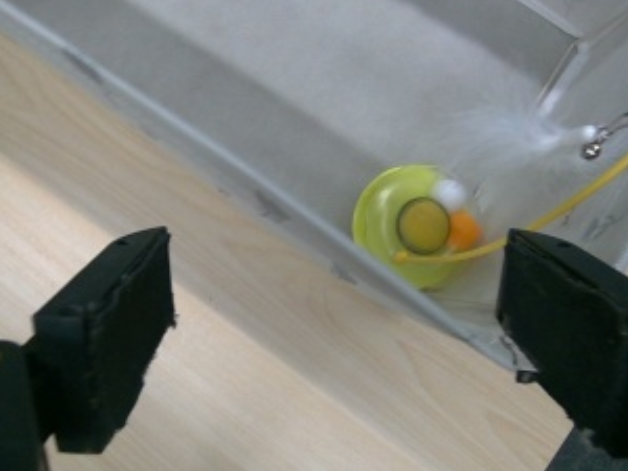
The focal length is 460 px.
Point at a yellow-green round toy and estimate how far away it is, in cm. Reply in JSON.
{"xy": [417, 227], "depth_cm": 32.4}
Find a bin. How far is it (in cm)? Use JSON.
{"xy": [292, 132], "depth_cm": 36.8}
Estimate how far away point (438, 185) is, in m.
0.33
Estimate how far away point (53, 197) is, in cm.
37.7
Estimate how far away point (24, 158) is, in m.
0.38
